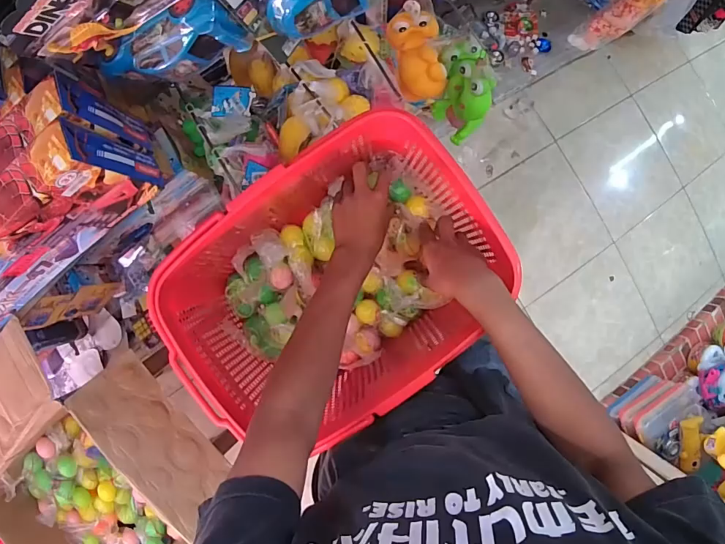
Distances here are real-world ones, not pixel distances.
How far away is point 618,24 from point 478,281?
0.870 m

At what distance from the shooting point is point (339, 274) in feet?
1.748

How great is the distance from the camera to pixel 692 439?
98.9cm

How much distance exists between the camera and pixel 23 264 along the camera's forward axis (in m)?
0.406

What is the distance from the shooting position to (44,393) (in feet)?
1.635

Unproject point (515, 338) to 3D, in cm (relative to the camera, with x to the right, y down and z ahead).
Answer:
(15.3, 6.7, 43.2)

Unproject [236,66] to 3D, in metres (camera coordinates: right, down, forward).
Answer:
(-0.216, -0.339, 0.675)

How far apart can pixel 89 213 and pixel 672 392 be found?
4.874 feet

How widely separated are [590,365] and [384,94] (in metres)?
1.220

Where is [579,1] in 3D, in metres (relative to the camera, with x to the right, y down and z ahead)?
(0.742, -0.974, 1.254)

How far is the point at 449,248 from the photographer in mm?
526

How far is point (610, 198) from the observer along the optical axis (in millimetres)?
1350

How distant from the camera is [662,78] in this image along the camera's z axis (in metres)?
1.375

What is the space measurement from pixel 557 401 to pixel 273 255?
1.414 feet

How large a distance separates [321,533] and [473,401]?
27.3cm

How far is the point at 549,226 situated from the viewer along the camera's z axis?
1.352 m

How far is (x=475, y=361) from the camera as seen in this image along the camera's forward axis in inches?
24.38
